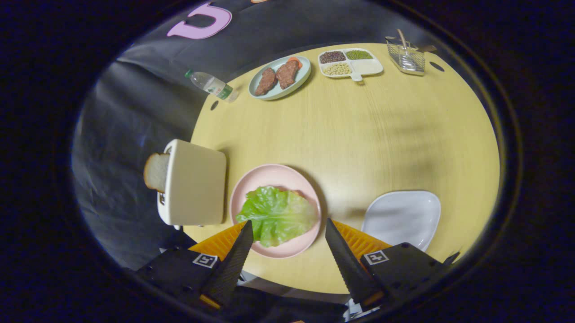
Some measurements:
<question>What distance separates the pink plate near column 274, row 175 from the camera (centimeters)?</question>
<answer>29.5 centimeters</answer>
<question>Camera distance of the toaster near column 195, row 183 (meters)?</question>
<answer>0.288 meters</answer>
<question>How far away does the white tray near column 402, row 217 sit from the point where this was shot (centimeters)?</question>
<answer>17.8 centimeters</answer>
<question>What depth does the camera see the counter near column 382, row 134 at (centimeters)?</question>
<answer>22.6 centimeters</answer>
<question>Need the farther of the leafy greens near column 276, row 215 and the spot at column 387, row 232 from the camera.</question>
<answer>The leafy greens near column 276, row 215</answer>
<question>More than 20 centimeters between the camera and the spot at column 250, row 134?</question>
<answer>Yes</answer>
